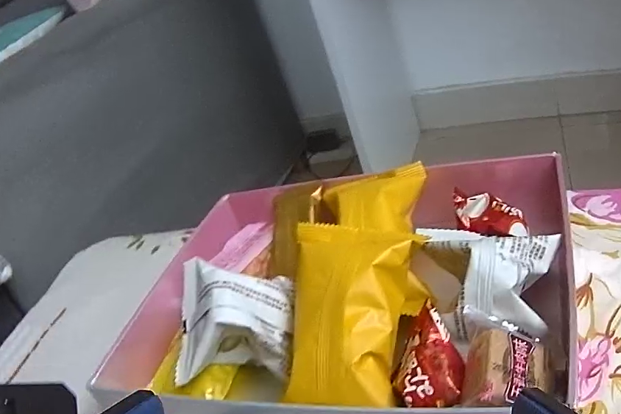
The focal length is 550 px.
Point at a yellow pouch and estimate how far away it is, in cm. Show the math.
Position in the image: (352, 273)
Endpoints: (294, 312), (398, 321)
Size in pixels = √((398 − 294)² + (321 − 312)²) = 104 px
Physical size ≈ 5.1 cm
Distance = focal length × physical size / size in pixels = 550 × 5.1 / 104 = 27.0 cm
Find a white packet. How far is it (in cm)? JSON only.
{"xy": [237, 317], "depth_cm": 27.7}
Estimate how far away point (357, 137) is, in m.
0.877
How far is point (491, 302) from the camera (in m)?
0.244
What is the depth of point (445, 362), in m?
0.237
